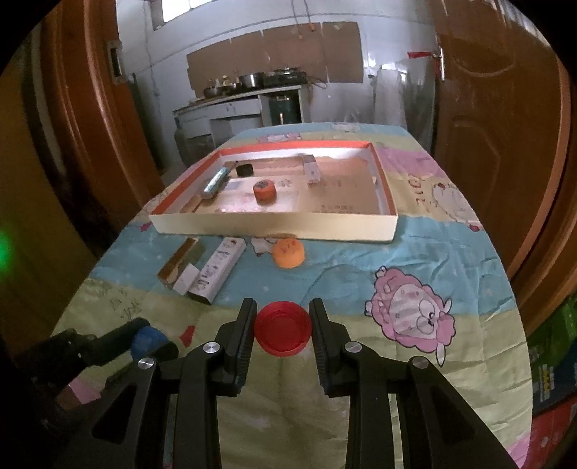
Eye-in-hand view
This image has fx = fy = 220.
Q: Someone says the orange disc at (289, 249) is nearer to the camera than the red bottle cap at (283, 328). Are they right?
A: No.
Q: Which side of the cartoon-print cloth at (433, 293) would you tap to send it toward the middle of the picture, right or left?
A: Right.
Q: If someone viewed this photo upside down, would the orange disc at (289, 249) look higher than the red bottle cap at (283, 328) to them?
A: No.
